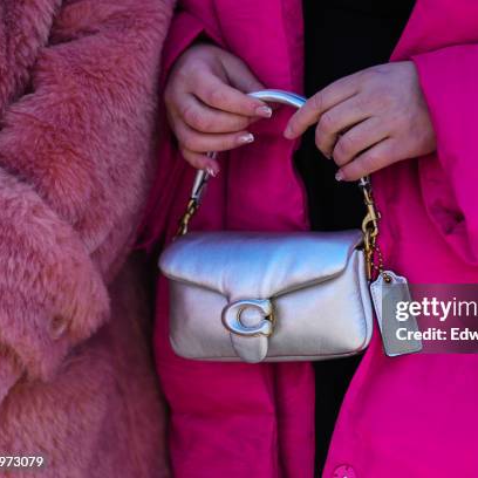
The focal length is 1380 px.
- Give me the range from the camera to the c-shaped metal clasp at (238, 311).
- Looks like 126cm.
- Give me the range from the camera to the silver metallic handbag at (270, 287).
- Looks like 126cm.
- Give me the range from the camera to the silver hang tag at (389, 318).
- Looks like 127cm.
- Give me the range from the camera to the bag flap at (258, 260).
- Looks like 127cm.
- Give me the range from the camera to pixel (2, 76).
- Looks like 124cm.
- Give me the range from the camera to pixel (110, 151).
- Looks like 126cm.
